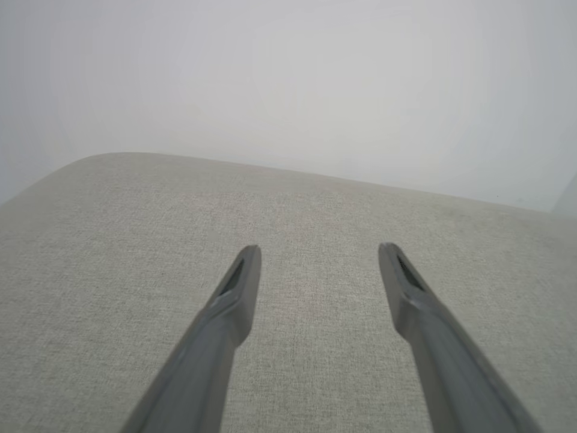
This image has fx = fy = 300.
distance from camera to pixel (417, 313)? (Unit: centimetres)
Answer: around 7.3 centimetres
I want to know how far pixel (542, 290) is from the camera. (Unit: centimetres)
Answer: around 28.7 centimetres
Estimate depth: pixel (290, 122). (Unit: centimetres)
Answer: around 62.2 centimetres
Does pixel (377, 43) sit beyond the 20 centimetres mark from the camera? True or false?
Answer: true
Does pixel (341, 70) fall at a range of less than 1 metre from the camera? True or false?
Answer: true
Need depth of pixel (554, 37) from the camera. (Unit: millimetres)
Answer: around 494 millimetres
